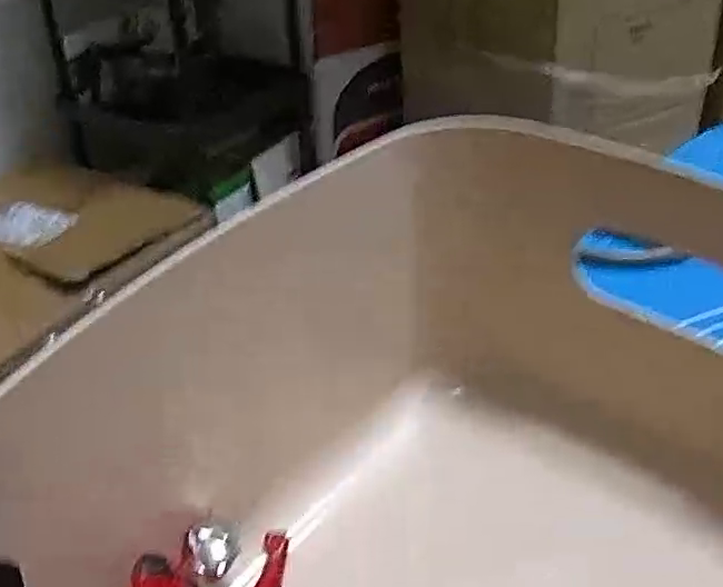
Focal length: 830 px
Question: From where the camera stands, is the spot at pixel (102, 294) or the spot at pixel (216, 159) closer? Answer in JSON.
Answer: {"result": "spot at pixel (102, 294)"}

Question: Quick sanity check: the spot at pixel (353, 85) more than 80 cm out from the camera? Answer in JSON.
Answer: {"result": true}

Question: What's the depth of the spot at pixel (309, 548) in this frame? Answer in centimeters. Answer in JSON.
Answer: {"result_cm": 28.9}

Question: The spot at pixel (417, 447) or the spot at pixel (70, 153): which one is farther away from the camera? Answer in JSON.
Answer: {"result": "spot at pixel (70, 153)"}

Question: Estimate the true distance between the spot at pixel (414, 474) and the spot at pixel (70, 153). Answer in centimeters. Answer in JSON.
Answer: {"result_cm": 103.7}

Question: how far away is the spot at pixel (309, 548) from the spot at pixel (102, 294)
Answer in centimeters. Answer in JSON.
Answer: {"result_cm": 63.6}

